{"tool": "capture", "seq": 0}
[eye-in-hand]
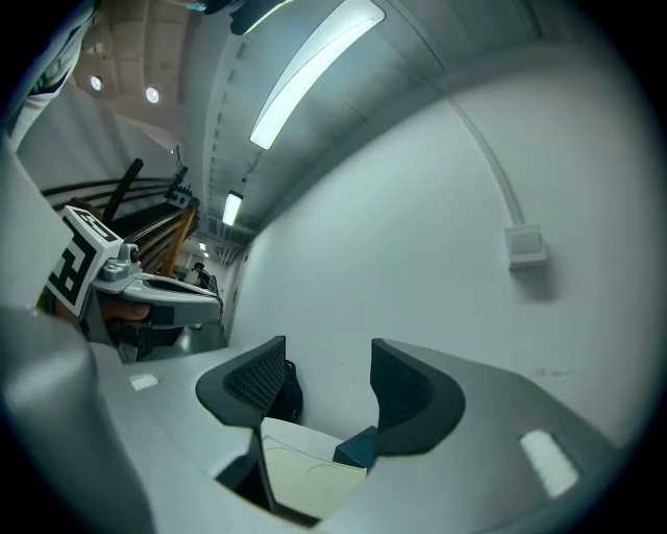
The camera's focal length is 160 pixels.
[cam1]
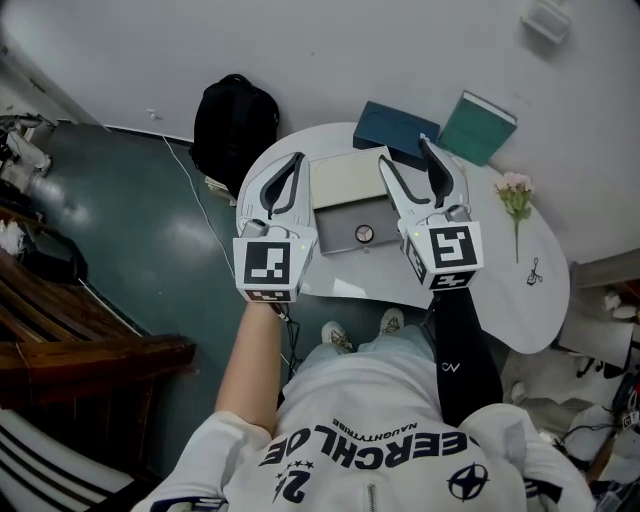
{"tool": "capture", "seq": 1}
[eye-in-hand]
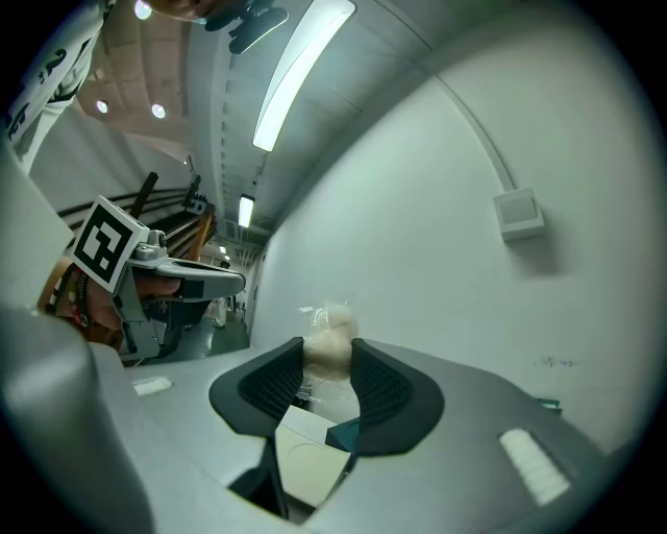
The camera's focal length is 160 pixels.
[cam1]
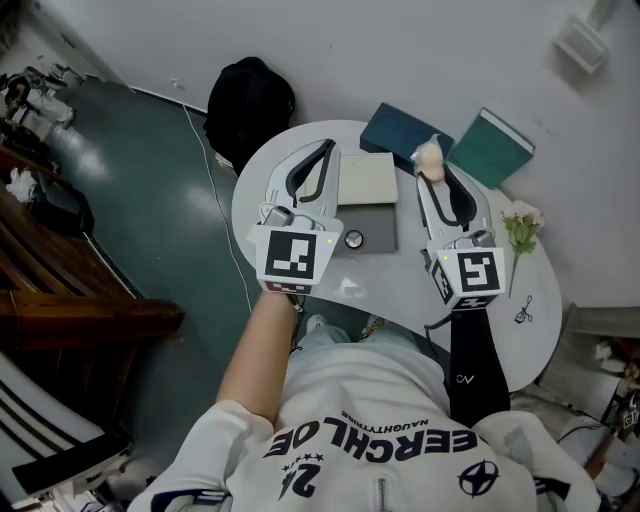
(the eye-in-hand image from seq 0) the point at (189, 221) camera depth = 76.8 inches
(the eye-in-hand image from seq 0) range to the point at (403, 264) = 18.1 inches
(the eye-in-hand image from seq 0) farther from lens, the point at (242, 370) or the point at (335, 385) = the point at (335, 385)
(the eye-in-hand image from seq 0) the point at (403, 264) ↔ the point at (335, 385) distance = 19.6 inches
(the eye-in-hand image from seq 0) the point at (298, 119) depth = 40.9 inches
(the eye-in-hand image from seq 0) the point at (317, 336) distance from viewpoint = 26.2 inches
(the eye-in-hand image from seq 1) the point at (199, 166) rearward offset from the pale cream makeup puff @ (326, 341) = 51.0 inches
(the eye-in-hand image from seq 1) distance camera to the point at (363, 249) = 23.2 inches
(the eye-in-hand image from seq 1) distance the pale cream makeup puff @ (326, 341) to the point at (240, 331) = 158.2 inches
